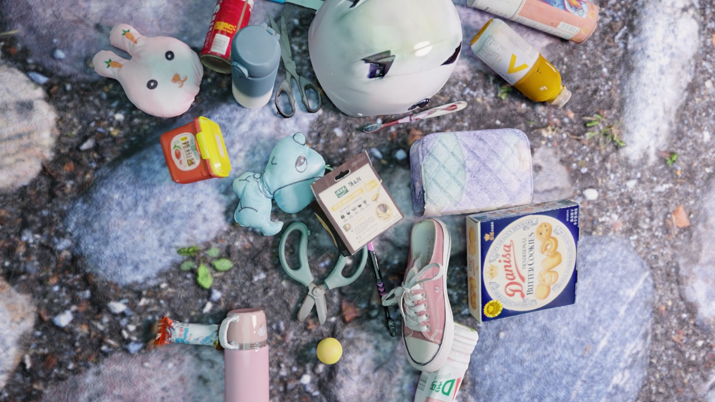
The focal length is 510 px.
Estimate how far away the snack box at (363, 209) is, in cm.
80.6
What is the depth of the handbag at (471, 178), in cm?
84.3
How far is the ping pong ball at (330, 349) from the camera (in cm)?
80.6
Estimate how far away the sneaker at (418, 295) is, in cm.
79.7
